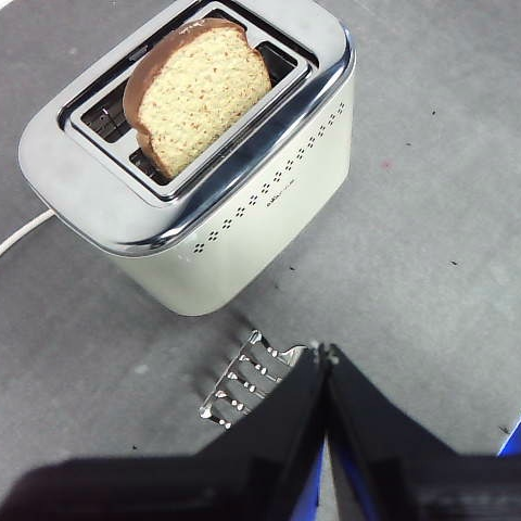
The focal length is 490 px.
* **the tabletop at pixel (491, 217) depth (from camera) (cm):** 52.6
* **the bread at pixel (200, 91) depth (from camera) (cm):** 33.6
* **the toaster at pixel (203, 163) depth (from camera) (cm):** 34.5
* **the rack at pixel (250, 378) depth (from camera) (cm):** 46.7
